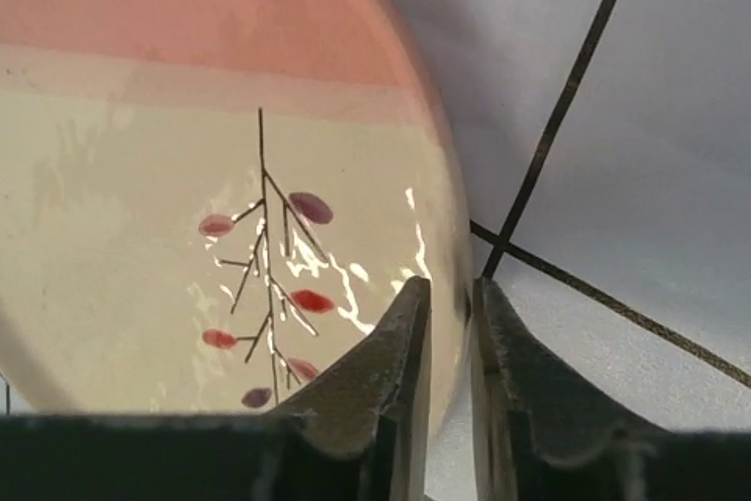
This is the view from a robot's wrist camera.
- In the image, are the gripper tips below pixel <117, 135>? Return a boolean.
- True
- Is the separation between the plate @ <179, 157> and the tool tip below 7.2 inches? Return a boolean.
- True
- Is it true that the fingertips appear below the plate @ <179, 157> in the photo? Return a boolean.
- True
